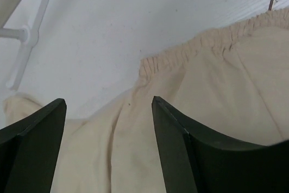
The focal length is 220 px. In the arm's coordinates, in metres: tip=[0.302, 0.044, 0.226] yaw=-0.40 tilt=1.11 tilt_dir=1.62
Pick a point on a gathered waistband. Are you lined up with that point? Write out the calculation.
Gathered waistband: at (213, 40)
Where the gripper would land, going straight down: (207, 93)
Offset right in the image ≈ 0.011 m
Offset up in the image ≈ 0.072 m
Image right, in the arm's axes = (cos(yaw), sin(yaw)) = (cos(-0.40), sin(-0.40)) = (0.921, -0.389)
Image up, in the arm's axes = (-sin(yaw), cos(yaw)) = (0.389, 0.921)
Move = offset right × image right + offset up × image up = 0.011 × (0.921, -0.389) + 0.072 × (0.389, 0.921) = (0.038, 0.062) m
Goal = tip + move = (0.302, 0.044) + (0.038, 0.062) = (0.340, 0.106) m
Distance to move = √(0.038² + 0.062²) = 0.073 m
Lined up (within 0.02 m)? 0.073 ≥ 0.02, so no
